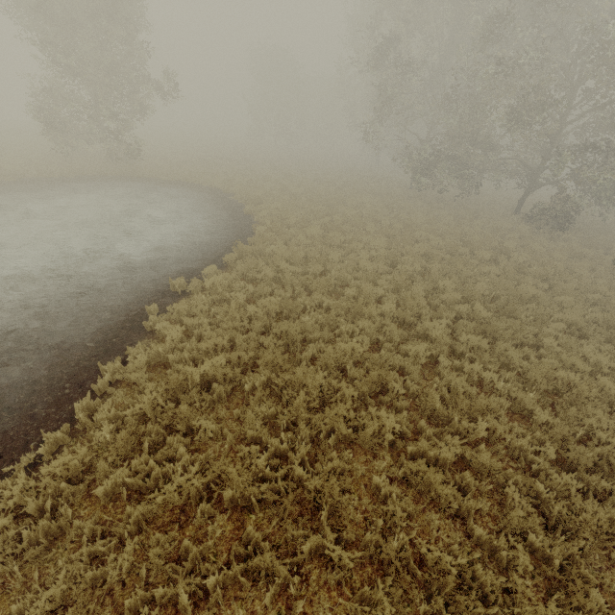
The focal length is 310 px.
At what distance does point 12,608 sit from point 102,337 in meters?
4.96

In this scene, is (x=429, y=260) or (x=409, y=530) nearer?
(x=409, y=530)

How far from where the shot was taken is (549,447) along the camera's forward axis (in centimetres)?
539

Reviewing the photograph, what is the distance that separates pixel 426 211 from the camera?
20.7 m

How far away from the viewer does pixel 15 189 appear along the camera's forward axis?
16.1 m

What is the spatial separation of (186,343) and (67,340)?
9.24 feet

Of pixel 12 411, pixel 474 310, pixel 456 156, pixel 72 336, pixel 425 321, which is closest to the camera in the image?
pixel 12 411

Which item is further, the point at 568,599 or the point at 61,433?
the point at 61,433

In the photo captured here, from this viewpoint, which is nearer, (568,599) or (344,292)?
(568,599)

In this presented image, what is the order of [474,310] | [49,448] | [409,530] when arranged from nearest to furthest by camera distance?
[409,530]
[49,448]
[474,310]

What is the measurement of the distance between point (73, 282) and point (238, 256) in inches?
198

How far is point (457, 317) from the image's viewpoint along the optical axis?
934cm

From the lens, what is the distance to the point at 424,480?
464 cm

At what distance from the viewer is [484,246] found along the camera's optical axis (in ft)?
48.6

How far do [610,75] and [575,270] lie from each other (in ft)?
36.5

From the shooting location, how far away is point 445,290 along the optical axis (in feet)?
34.1

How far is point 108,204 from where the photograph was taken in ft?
52.1

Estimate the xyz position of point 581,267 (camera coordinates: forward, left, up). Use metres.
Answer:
(13.42, -11.97, 1.74)

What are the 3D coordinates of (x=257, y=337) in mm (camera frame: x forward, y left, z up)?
(7234, 1187, -712)

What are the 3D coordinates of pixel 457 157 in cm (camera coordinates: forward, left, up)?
(2192, -1072, 1072)

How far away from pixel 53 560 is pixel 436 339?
7800 millimetres

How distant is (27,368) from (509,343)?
36.0 ft
